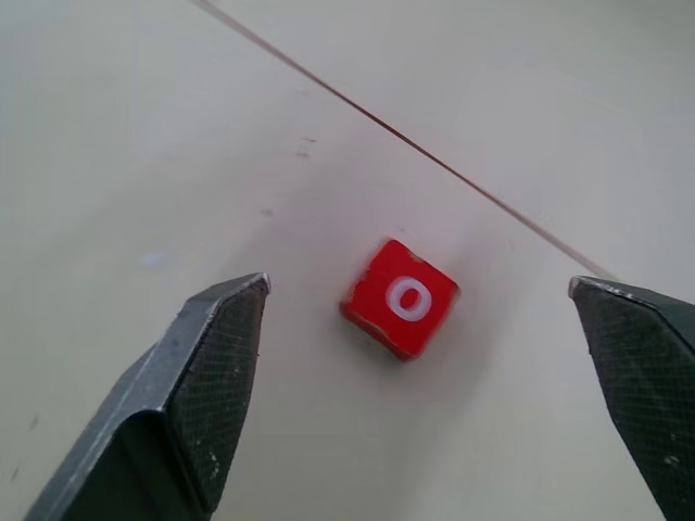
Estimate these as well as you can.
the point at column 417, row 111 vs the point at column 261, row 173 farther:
the point at column 417, row 111
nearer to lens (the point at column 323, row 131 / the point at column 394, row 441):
the point at column 394, row 441
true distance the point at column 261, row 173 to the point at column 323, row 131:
1.4 inches
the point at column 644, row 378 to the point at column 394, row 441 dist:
3.0 inches
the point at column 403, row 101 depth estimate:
7.6 inches
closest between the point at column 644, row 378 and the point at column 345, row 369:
the point at column 644, row 378
